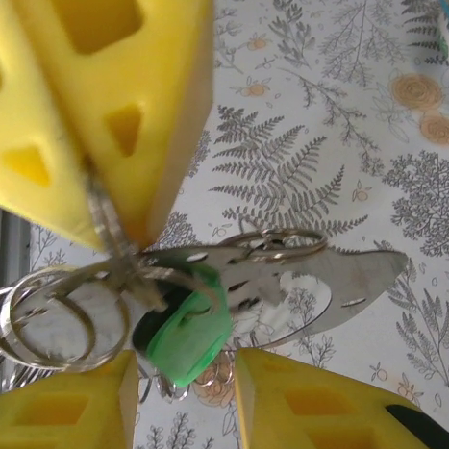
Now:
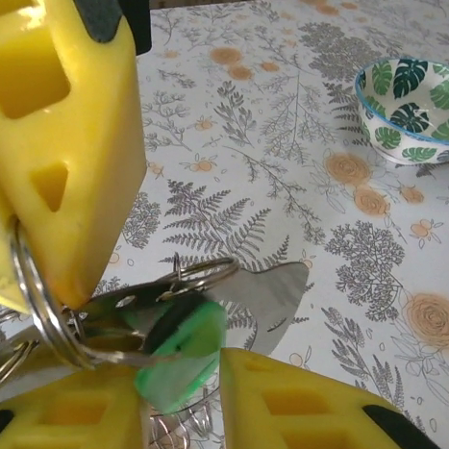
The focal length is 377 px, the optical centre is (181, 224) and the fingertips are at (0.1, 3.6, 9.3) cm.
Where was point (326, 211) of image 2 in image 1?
[387, 139]
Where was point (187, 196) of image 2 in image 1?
[238, 123]
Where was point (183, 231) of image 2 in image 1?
[233, 159]
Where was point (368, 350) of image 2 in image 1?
[419, 284]
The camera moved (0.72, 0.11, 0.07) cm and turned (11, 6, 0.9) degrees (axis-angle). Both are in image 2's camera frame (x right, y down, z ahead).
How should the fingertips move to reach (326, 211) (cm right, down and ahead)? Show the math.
Match in image 1: (387, 139)
Lens distortion: small
Without the rotation = (387, 139) rotated by (-11, -6, -0.9) degrees = (333, 212)
Disparity in x = 333 - 326 = 7 px, too small to triangulate
Estimated depth: about 31.0 cm
Right of the camera = (x - centre x) * depth / focal length = (326 - 181) * 31.0 / 377 = 11.9 cm
Down from the camera = (y - centre y) * depth / focal length = (211 - 224) * 31.0 / 377 = -1.1 cm
From the fingertips = (right, down, depth) - fingertips = (11.9, -1.1, 31.0) - (0.1, 3.6, 9.3) = (11.8, -4.7, 21.7) cm
Between the fingers? no
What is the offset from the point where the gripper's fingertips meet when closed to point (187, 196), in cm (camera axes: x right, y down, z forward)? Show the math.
Match in image 1: (238, 123)
Lens distortion: small
Without the rotation = (238, 123) rotated by (-11, -6, -0.9) degrees = (196, 198)
Disparity in x = 196 - 187 = 9 px, too small to triangulate
Estimated depth: about 31.7 cm
Right of the camera = (x - centre x) * depth / focal length = (187 - 181) * 31.7 / 377 = 0.5 cm
Down from the camera = (y - centre y) * depth / focal length = (196 - 224) * 31.7 / 377 = -2.4 cm
From the fingertips = (right, down, depth) - fingertips = (0.5, -2.4, 31.7) - (0.1, 3.6, 9.3) = (0.4, -6.0, 22.4) cm
Between the fingers? no
